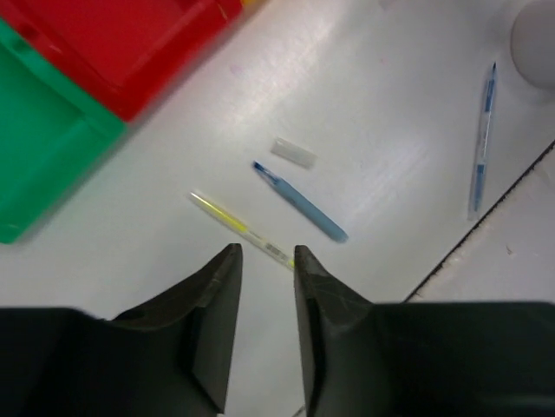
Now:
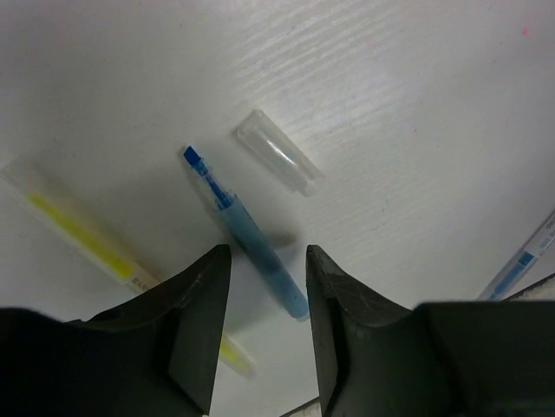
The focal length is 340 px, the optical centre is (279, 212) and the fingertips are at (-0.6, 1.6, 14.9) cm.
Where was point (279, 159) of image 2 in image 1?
[294, 155]
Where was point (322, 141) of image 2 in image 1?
[309, 141]
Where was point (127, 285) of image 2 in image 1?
[246, 235]
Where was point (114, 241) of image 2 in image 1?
[235, 215]
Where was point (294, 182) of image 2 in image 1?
[306, 164]
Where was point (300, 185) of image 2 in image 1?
[309, 165]
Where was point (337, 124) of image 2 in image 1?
[312, 131]
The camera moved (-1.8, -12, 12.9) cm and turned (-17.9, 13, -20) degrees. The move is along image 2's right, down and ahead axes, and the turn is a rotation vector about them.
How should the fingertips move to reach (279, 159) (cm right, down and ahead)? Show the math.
Match in image 1: (294, 155)
Lens distortion: small
Without the rotation = (294, 155) rotated by (17.9, -13, 20) degrees = (256, 32)
Parallax in y = 32 - 159 = -127 px
Pixels from centre = 32 - 212 = -180 px
Depth = (focal length × move down - pixels from centre × move ahead) / parallax = (340 × (-12) - (-180) × 12.9) / (-127) = (-4080 - (-2322)) / (-127) = -1758 / (-127) = 13.8 cm
Right of the camera = (x - centre x) × depth / focal length = (279 - 279) × 13.8 / 340 = 0.0 cm
Down from the camera = (y - centre y) × depth / focal length = (159 - 212) × 13.8 / 340 = -2.2 cm
From the fingertips = (right, down, depth) - fingertips = (0.0, -2.2, 13.8) - (-0.6, 1.6, 14.9) = (0.6, -3.8, -1.1) cm
Between the fingers? no
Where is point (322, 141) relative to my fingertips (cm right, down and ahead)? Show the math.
Match in image 1: (309, 141)
Lens distortion: small
Without the rotation = (309, 141) rotated by (17.9, -13, 20) degrees = (277, 23)
Parallax in y = 23 - 141 = -118 px
Pixels from centre = 23 - 212 = -189 px
Depth = (focal length × move down - pixels from centre × move ahead) / parallax = (340 × (-12) - (-189) × 12.9) / (-118) = (-4080 - (-2438.1)) / (-118) = -1641.9 / (-118) = 13.9 cm
Right of the camera = (x - centre x) × depth / focal length = (322 - 279) × 13.9 / 340 = 1.8 cm
Down from the camera = (y - centre y) × depth / focal length = (141 - 212) × 13.9 / 340 = -2.9 cm
From the fingertips = (right, down, depth) - fingertips = (1.8, -2.9, 13.9) - (-0.6, 1.6, 14.9) = (2.4, -4.5, -1.0) cm
Between the fingers? no
